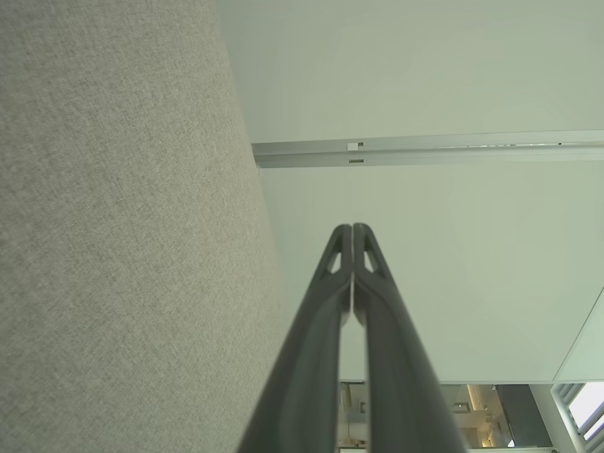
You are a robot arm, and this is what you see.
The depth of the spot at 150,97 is 20.9 cm.
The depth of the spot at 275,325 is 45.7 cm.
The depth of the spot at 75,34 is 15.8 cm.
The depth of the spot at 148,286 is 21.0 cm.
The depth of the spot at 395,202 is 74.4 cm.
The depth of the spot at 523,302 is 82.8 cm.
